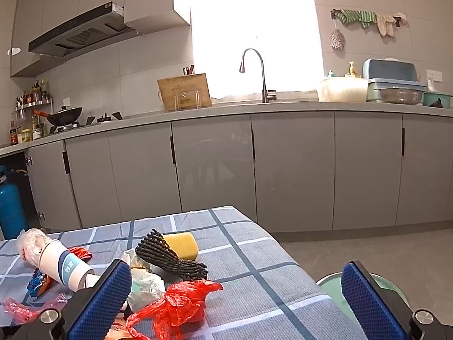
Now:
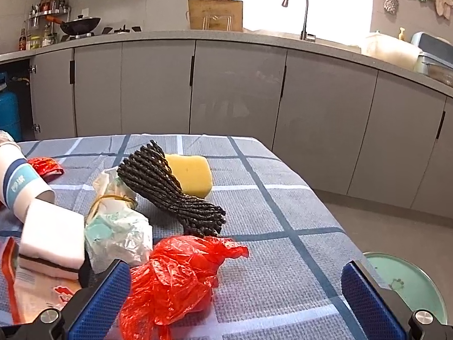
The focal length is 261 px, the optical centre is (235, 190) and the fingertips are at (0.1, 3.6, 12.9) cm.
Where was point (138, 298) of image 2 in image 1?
[161, 314]
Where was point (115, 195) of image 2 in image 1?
[137, 266]
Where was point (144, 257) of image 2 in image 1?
[161, 296]
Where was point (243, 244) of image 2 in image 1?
[218, 282]
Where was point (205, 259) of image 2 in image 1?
[195, 292]
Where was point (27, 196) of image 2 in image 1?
[77, 274]
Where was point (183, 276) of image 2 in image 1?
[183, 301]
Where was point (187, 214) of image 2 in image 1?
[183, 271]
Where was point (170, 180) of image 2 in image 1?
[169, 252]
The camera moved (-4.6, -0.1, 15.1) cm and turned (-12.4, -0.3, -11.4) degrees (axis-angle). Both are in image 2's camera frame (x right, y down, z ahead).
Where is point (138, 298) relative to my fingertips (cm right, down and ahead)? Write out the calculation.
In image 1: (161, 314)
Lens distortion: too large to triangulate
Estimated depth ≈ 13.8 cm
Right of the camera ≈ -5.7 cm
Down from the camera ≈ 6.4 cm
Offset = (right, down, depth) - fingertips = (-5.7, 6.4, 13.8) - (0.1, 3.6, 12.9) = (-5.8, 2.8, 0.9) cm
Between the fingers? no
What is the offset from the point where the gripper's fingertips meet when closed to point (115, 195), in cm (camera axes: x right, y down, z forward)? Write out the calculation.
In image 1: (137, 266)
Lens distortion: too large to triangulate
Estimated depth ≈ 23.9 cm
Right of the camera ≈ -11.9 cm
Down from the camera ≈ 0.5 cm
Offset = (right, down, depth) - fingertips = (-11.9, 0.5, 23.9) - (0.1, 3.6, 12.9) = (-12.0, -3.1, 11.0) cm
Between the fingers? no
